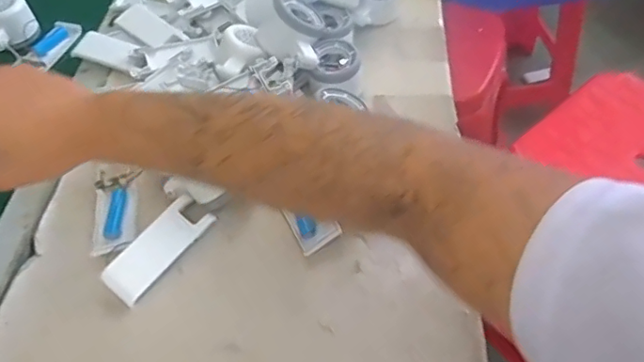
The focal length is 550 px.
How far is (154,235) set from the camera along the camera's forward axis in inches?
19.55

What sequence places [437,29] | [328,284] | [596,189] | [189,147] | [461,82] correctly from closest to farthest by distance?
[596,189]
[189,147]
[328,284]
[437,29]
[461,82]

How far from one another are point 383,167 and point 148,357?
0.904ft

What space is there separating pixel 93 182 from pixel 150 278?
128 mm

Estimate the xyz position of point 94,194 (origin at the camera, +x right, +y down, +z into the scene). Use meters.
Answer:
(-0.222, 0.012, 0.543)

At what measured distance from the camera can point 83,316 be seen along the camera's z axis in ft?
1.56

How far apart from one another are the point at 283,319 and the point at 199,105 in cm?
19.3

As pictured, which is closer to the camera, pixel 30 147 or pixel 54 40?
pixel 30 147

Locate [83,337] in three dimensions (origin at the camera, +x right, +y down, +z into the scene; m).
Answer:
(-0.196, 0.127, 0.467)

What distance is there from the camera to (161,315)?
0.47 meters

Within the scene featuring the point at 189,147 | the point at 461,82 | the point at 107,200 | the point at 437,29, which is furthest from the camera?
the point at 461,82

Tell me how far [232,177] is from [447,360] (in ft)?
0.72

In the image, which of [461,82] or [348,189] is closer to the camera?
[348,189]

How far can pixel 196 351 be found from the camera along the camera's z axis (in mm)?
455

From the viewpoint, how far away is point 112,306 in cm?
47.9

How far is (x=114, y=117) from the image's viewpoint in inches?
15.81

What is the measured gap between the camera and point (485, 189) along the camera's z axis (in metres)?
0.27

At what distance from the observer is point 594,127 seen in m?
0.81

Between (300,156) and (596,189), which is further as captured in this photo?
(300,156)

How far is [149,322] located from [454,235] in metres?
0.30

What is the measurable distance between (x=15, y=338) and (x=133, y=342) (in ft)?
0.31

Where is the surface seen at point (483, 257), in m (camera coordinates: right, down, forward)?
(0.077, 0.036, 0.265)

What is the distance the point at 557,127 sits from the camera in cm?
80.8
